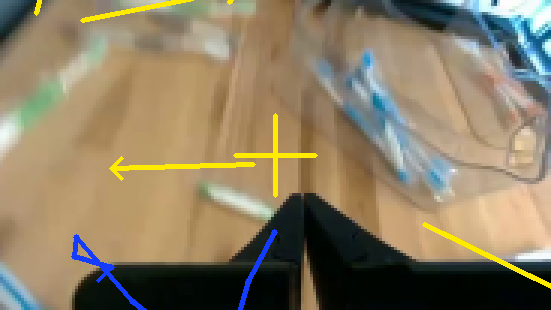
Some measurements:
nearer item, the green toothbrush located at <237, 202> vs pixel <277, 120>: green toothbrush located at <237, 202>
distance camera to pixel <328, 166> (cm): 30
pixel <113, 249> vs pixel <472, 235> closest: pixel <113, 249>
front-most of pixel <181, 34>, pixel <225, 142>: pixel <225, 142>
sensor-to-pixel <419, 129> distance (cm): 36
